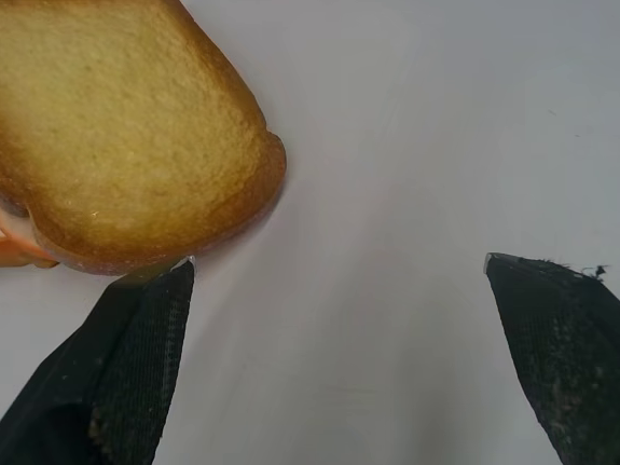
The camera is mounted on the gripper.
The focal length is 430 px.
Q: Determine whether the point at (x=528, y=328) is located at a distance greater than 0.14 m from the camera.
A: No.
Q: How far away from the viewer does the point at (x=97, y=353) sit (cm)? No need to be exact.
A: 6 cm.
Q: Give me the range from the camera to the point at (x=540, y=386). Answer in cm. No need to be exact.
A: 8 cm.
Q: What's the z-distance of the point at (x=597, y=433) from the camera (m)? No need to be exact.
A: 0.07 m.
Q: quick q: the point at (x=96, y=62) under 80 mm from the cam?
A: No.
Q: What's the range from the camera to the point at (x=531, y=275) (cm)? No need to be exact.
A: 8 cm.
